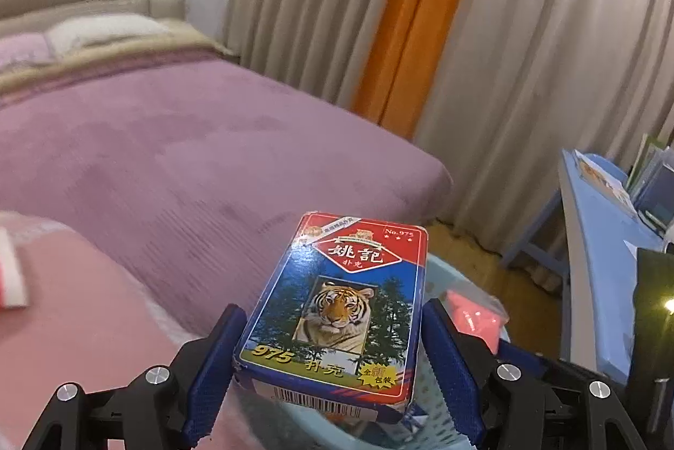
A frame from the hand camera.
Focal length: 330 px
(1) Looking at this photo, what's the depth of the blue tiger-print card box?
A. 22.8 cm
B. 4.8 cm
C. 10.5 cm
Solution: C
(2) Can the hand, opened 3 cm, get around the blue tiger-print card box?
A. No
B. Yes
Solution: A
